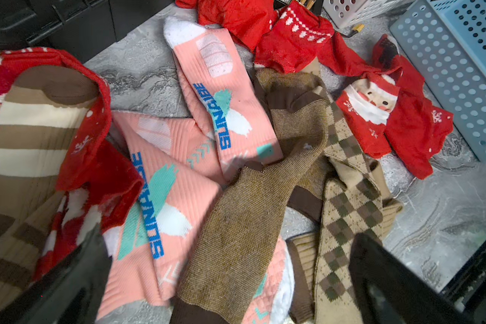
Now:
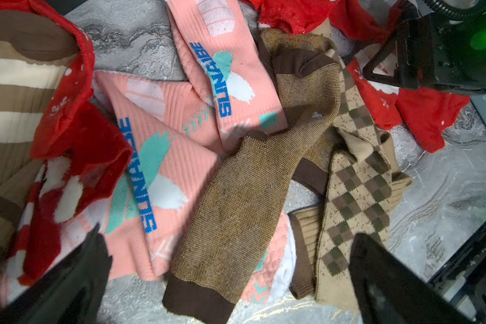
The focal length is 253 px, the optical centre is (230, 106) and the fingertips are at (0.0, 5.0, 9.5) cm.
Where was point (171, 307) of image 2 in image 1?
out of view
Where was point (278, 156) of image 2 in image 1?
[273, 184]
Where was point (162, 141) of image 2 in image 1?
[169, 172]
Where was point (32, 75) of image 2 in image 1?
[58, 116]
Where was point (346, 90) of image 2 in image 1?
[335, 122]
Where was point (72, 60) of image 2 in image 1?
[92, 103]
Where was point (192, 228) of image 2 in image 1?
[196, 253]
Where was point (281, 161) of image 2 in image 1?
[276, 189]
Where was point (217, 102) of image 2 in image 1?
[218, 136]
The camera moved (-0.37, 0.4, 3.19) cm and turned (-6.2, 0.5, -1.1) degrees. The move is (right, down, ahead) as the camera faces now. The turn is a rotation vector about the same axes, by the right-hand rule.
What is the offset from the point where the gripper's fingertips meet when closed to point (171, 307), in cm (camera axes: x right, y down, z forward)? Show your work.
Same point in image 1: out of view, so can't triangulate
Depth by eye ≈ 19.6 cm
Right of the camera ≈ -4.6 cm
Down from the camera ≈ 14.6 cm
From the fingertips = (right, down, depth) - fingertips = (-4.6, 14.6, 19.6) - (0.0, 5.0, 9.5) = (-4.6, 9.6, 10.1) cm
Between the fingers? no
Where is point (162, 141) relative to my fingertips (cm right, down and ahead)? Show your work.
Same point in image 1: (169, 172)
Lens distortion: small
Corrected for the turn = (169, 172) rotated by (6.2, -0.5, 1.1) degrees = (167, 142)
Disparity in x = 167 - 162 = 5 px, too small to triangulate
Depth by eye ≈ 21.9 cm
Right of the camera ≈ -5.9 cm
Down from the camera ≈ 2.8 cm
From the fingertips = (right, down, depth) - fingertips = (-5.9, 2.8, 21.9) - (0.0, 5.0, 9.5) = (-5.9, -2.2, 12.4) cm
Between the fingers? no
